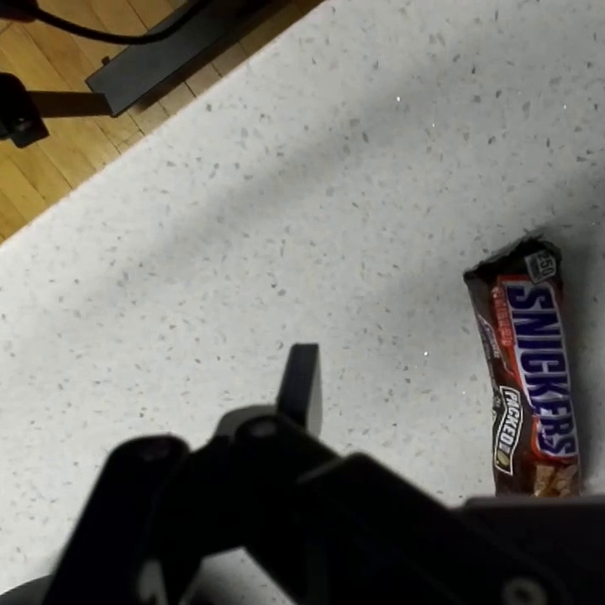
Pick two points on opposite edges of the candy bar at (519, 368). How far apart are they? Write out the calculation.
Real span ≈ 3.2 cm
Opposite edges: (488, 372), (569, 364)
Span in the image = √((569 - 488)² + (372 - 364)²) = 81 px
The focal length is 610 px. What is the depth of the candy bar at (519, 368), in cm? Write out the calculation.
Distance = focal length × real span / span in the image = 610 × 3.2 / 81 = 24.1 cm
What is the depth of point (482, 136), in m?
0.227
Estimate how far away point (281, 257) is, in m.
0.245
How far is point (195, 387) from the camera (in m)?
0.266
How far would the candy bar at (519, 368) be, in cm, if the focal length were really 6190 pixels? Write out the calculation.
Distance = focal length × real span / span in the image = 6190 × 3.2 / 81 = 244.5 cm
